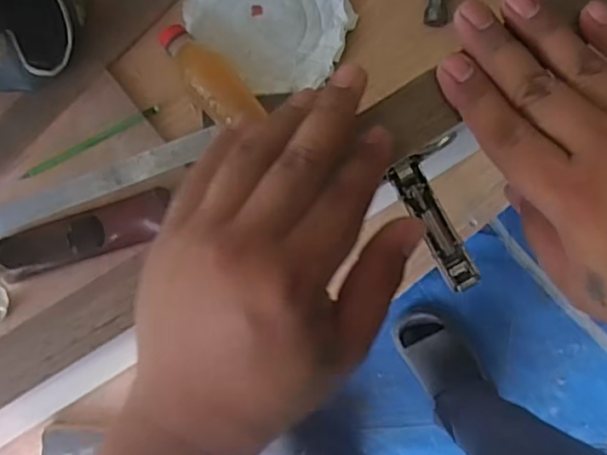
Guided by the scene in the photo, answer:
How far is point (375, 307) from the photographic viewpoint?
0.828ft

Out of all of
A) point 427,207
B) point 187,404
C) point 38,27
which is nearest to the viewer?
point 187,404

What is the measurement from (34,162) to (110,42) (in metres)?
0.152

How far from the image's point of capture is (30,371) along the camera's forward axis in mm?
296

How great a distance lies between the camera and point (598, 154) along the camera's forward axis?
0.730 feet

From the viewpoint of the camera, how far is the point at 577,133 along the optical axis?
0.232 m

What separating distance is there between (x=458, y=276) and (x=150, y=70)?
1.539ft

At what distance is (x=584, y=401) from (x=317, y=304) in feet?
3.660

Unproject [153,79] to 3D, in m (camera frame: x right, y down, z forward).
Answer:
(-0.160, -0.158, 0.654)

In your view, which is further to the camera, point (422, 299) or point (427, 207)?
point (422, 299)

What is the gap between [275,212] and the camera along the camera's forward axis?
23.4 cm

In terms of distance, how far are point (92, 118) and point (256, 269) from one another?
0.505 meters

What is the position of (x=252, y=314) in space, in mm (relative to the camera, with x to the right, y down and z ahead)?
(-18, 31, 223)

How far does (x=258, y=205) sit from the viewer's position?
23.6cm

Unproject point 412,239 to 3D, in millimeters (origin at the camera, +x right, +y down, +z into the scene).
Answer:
(46, 5, 257)

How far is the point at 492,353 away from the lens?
1.185 metres

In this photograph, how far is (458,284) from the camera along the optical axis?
300 mm

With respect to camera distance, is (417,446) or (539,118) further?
(417,446)

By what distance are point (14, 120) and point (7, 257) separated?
0.151 meters

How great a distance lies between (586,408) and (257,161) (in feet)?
3.724

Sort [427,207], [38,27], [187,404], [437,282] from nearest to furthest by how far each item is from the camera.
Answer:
[187,404] < [427,207] < [38,27] < [437,282]

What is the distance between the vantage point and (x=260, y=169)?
24.7 cm

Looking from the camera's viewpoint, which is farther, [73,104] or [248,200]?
[73,104]
